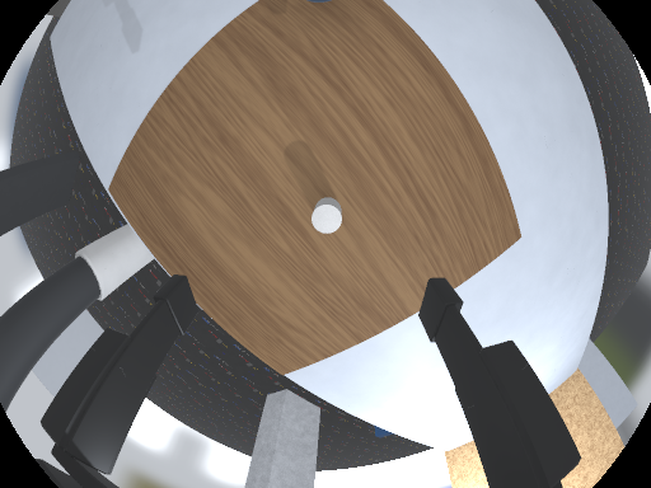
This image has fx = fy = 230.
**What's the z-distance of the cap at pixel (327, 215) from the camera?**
About 6.0 inches.

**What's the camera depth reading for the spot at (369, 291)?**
Around 8.1 inches.

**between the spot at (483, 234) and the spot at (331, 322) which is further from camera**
I think the spot at (331, 322).

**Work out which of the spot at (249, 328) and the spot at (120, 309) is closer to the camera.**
Looks like the spot at (249, 328).

